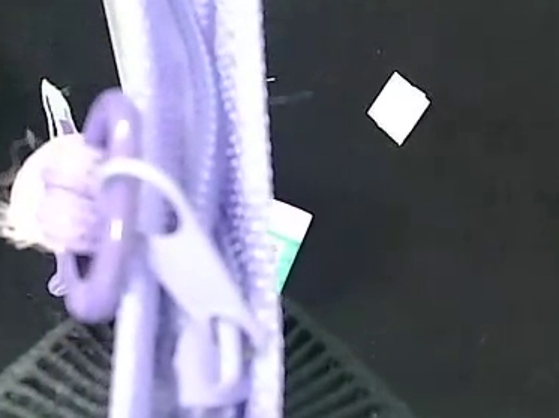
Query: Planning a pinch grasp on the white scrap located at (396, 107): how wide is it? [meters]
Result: 0.022 m.
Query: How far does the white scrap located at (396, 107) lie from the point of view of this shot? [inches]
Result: 12.0 in.
